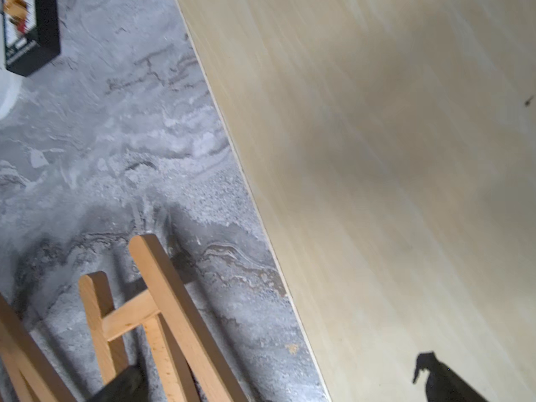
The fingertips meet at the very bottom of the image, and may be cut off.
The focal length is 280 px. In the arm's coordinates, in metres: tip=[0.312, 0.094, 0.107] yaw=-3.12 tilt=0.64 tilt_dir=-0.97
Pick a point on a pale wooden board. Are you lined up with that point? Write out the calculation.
Pale wooden board: pixel (489, 230)
Spot straight below the gripper: (345, 311)
Gap right in the image ≈ 0.080 m
Gap up in the image ≈ 0.049 m
Image right, in the arm's axes = (cos(yaw), sin(yaw)) = (cos(-3.12), sin(-3.12)) = (-1.000, -0.022)
Image up, in the arm's axes = (-sin(yaw), cos(yaw)) = (0.022, -1.000)
Move = gap right * image right + gap up * image up = 0.080 * (-1.000, -0.022) + 0.049 * (0.022, -1.000) = (-0.079, -0.051) m
New position = tip + move = (0.312, 0.094) + (-0.079, -0.051) = (0.233, 0.043) m
Length of the move = sqrt((-0.079)^2 + (-0.051)^2) = 0.094 m
Lined up (within 0.02 m)? 0.094 >= 0.02, so no
